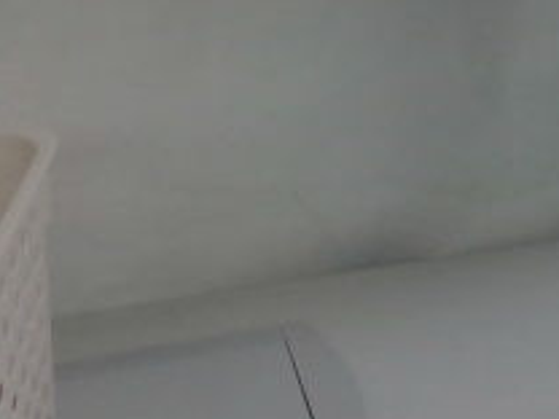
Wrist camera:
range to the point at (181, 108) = 585 mm
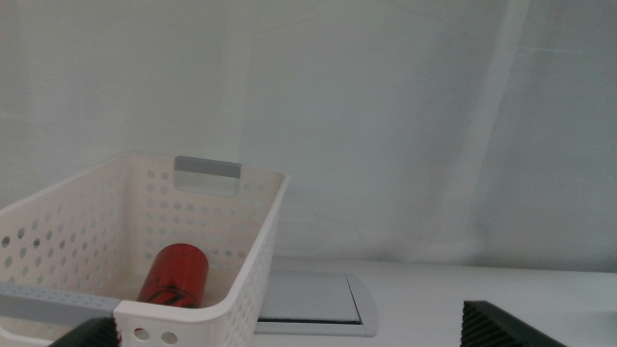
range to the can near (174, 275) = 403 mm
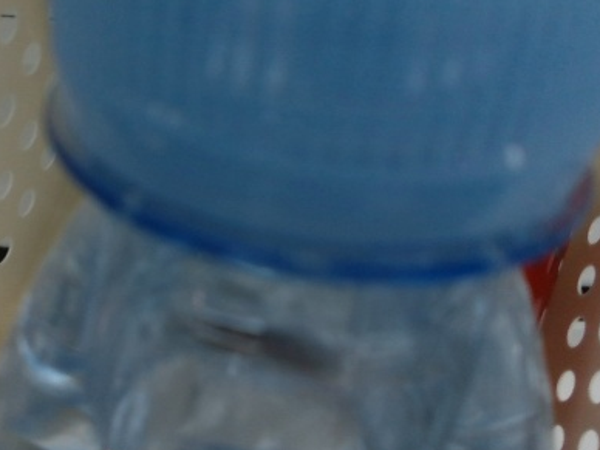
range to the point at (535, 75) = 267 mm
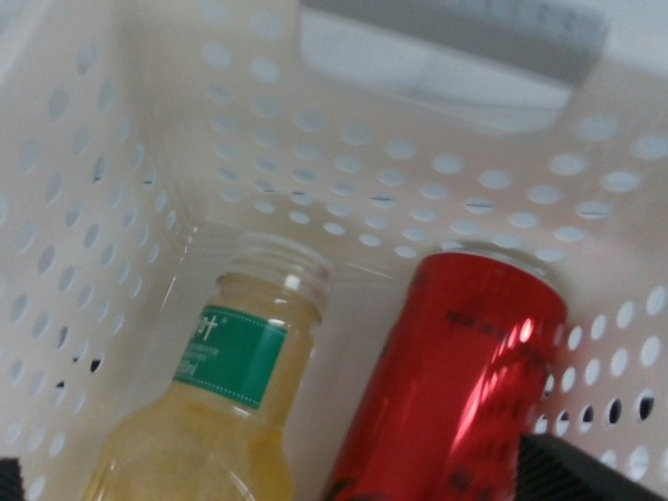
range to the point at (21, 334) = 194 mm
